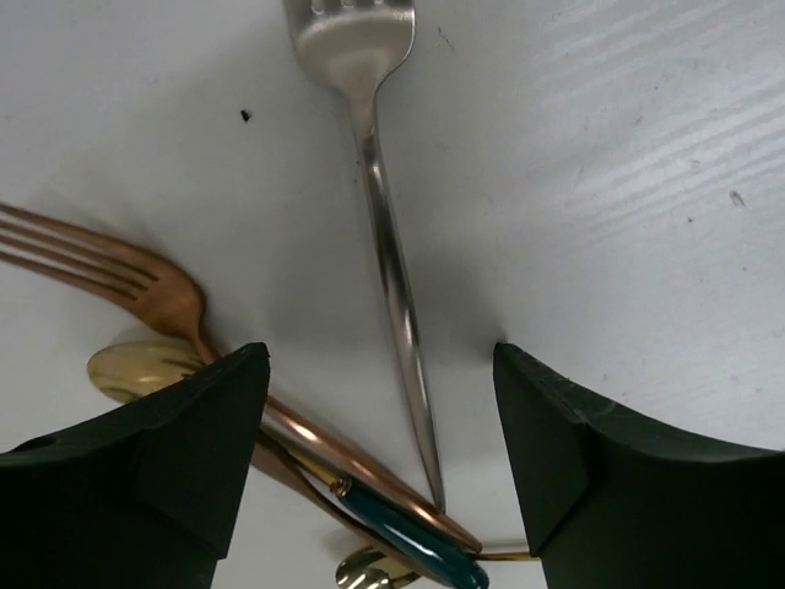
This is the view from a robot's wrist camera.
**Which direction, left or right, would the copper fork at x=115, y=270 need to go to end up on the other side of the teal handle at x=423, y=545 as seen by the camera? Format: JSON**
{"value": "right"}

**A person stands across from the camera looking straight at it. To that person, is the silver fork at x=352, y=43 on the right or left side of the copper fork at x=115, y=270? Format: JSON**
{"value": "left"}

**If the teal handle at x=423, y=545 were moved to exactly where the silver fork at x=352, y=43 is, would it look smaller in the photo? Format: JSON**
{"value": "no"}

**If you swept your eyes up from the bottom edge of the picture, which of the copper fork at x=115, y=270 or the silver fork at x=352, y=43 would you come to first? Format: JSON**
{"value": "the copper fork"}

